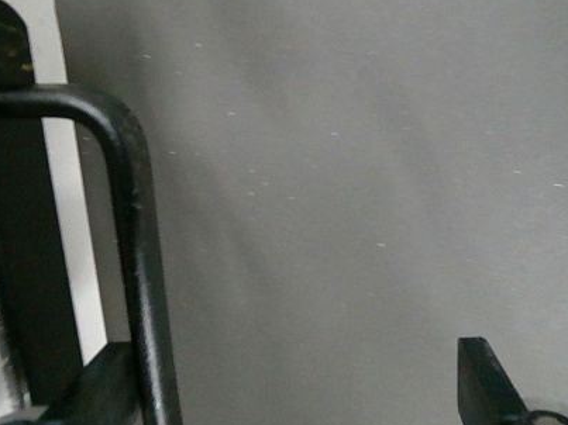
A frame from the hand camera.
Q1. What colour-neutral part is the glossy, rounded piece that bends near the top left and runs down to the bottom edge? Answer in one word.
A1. Bar

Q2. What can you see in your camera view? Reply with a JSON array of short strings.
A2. ["curved black bar", "plain grey surface", "white strip", "dark gripper fingers"]

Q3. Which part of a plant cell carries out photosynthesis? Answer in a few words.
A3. The chloroplast

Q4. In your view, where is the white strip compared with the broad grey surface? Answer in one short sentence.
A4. The white strip is to the left of the grey surface.

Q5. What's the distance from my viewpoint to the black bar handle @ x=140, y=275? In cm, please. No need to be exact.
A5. The black bar handle @ x=140, y=275 sits about 14 cm away.

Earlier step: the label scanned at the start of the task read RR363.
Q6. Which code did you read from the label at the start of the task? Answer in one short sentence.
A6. The label read RR363.

